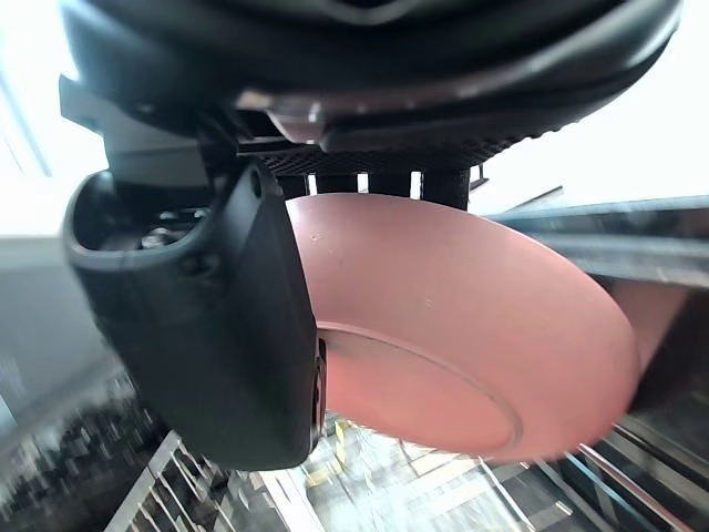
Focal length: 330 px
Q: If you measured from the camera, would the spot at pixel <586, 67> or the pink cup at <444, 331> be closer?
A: The spot at pixel <586, 67>, I think.
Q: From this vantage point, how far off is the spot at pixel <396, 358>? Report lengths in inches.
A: Approximately 6.6 inches.
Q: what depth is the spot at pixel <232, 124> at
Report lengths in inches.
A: 2.1 inches from the camera.
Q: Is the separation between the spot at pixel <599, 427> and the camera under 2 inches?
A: Nope.
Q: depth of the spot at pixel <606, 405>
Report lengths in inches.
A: 4.3 inches from the camera.
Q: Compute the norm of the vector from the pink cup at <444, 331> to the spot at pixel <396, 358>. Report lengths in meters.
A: Around 0.085 meters, point to point.
